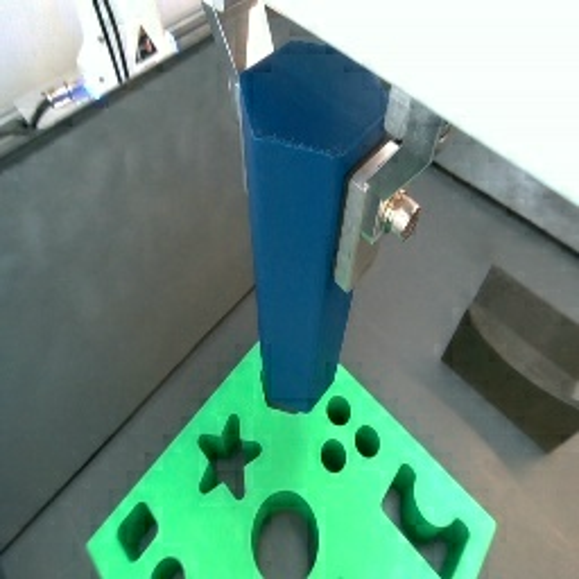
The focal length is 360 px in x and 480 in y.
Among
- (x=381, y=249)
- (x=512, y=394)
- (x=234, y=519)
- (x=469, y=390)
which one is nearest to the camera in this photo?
(x=234, y=519)

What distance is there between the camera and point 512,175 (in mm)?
495

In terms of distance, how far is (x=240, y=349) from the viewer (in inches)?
16.18

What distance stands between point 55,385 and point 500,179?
0.585 metres

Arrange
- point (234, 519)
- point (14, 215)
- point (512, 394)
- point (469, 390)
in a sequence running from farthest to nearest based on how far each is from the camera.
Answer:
point (469, 390)
point (512, 394)
point (14, 215)
point (234, 519)

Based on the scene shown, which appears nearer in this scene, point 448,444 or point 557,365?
point 448,444

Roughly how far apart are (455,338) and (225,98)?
0.329 m

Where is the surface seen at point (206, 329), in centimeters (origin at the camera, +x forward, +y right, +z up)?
(41.3, -8.8, -3.2)

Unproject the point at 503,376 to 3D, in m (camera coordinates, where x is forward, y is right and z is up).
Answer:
(0.345, 0.217, -0.062)

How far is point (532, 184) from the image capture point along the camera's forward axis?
1.585 ft

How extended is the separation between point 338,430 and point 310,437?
0.081ft

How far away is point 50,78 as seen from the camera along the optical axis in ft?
2.456

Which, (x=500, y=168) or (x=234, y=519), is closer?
(x=234, y=519)

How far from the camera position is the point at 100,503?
33.6 cm

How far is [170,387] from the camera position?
390mm

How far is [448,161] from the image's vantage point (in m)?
0.538

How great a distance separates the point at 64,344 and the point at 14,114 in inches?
21.23

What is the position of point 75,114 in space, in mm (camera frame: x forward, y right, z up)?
(341, -201, 130)

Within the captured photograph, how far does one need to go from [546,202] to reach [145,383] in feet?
1.767

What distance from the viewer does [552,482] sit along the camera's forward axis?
339 mm

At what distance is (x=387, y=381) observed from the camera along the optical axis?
39.1cm

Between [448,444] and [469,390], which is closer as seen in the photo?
[448,444]

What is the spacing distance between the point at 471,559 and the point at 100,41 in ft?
2.011
